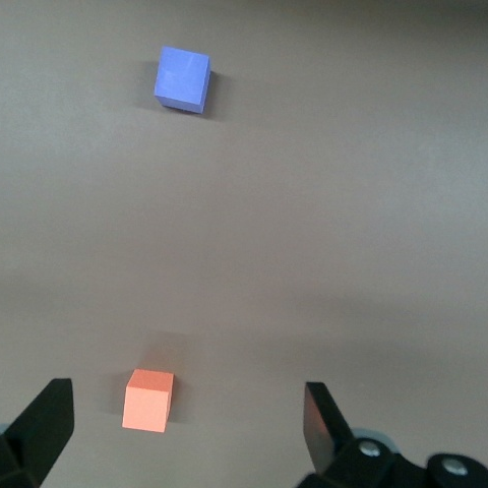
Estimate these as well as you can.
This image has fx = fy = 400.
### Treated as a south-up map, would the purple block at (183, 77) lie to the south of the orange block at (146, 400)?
yes

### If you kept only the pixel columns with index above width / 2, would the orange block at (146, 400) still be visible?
no

